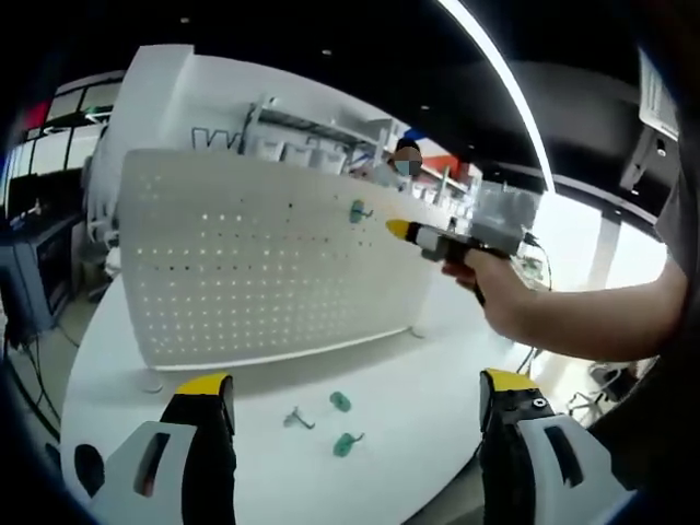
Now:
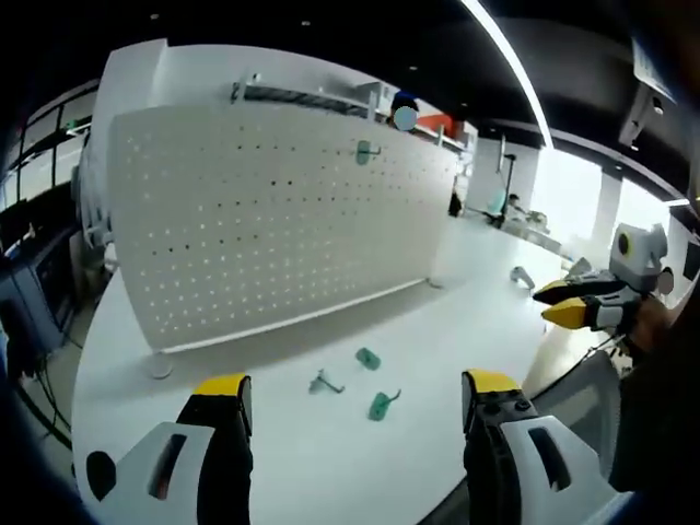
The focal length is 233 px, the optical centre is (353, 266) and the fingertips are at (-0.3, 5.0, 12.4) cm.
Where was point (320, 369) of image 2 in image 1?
[295, 406]
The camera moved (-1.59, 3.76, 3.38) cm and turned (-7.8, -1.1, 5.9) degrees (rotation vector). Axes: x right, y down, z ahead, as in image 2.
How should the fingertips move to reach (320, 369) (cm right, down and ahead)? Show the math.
Match in image 1: (295, 406)
Lens distortion: too large to triangulate
Depth ~ 32.4 cm
Right of the camera ~ -5.0 cm
Down from the camera ~ 15.5 cm
From the fingertips = (right, down, depth) - fingertips = (-5.0, 15.5, 32.4) - (-0.3, 5.0, 12.4) = (-4.7, 10.5, 20.0) cm
Between the fingers? no
